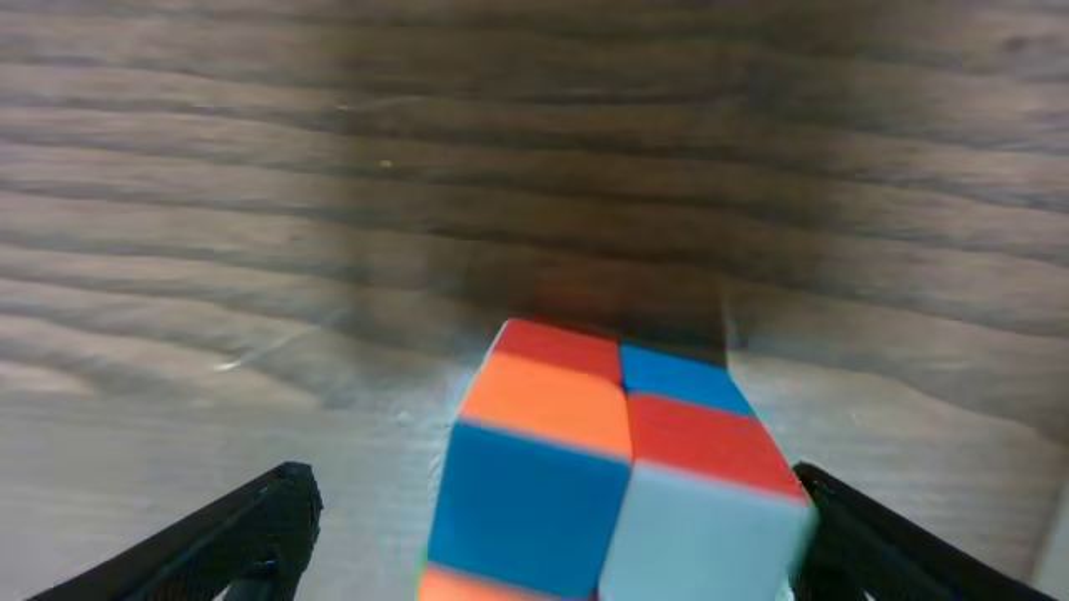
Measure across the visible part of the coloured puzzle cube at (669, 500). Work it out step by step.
Physical size ≈ 4.8 cm
Edges: (448, 455), (808, 529)
Size in pixels = √((808 − 448)² + (529 − 455)²) = 368 px
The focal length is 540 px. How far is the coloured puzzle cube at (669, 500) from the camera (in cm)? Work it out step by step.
Distance from the camera = focal length × physical size / size in pixels = 540 × 4.8 / 368 = 7.0 cm
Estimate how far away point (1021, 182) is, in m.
0.103
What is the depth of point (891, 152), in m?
0.105
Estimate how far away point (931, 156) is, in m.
0.104
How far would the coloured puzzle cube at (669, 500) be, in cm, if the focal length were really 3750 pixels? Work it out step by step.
Distance from the camera = focal length × physical size / size in pixels = 3750 × 4.8 / 368 = 48.9 cm
